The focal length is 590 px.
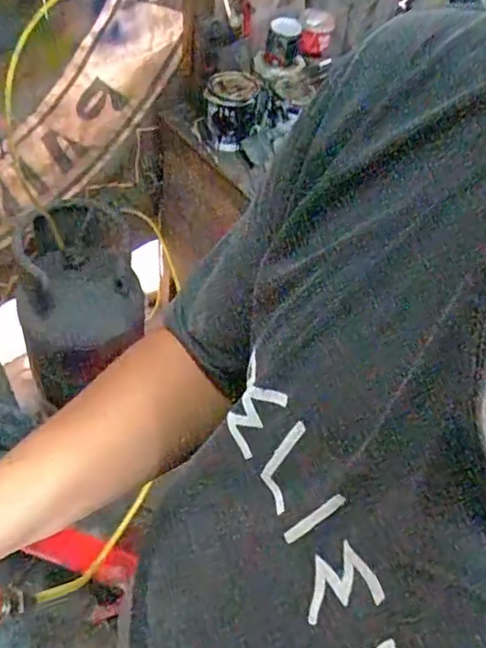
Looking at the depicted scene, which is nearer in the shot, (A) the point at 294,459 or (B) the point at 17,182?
(A) the point at 294,459

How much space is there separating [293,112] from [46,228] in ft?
2.07

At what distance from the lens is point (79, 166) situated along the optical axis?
135.4 cm

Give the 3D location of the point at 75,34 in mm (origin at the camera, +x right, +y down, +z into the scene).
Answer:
(-327, -566, 1096)

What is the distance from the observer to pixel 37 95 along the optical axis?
3.779ft

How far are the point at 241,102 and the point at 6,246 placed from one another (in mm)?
640

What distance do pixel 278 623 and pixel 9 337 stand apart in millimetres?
1585

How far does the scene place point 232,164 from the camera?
1263 mm

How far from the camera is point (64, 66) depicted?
3.760ft

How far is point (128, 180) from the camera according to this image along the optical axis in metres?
1.44

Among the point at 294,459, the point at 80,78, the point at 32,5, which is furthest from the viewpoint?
the point at 80,78

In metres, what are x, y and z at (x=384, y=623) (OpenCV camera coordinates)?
(0.051, 0.108, 0.225)

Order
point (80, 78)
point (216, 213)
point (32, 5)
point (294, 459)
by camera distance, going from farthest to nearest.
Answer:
point (216, 213) > point (80, 78) > point (32, 5) > point (294, 459)

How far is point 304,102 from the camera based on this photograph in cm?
126.4

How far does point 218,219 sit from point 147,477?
100.7cm

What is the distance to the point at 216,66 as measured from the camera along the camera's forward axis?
1.22m

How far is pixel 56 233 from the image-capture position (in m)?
1.38

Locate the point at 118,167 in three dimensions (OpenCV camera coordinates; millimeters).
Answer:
(-310, -388, 1422)

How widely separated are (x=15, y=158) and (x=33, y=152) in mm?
43

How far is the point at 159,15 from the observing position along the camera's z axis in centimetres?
124.8

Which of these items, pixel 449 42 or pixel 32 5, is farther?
pixel 449 42

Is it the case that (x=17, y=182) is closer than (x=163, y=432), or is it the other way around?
(x=163, y=432)

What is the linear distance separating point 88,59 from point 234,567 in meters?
1.14
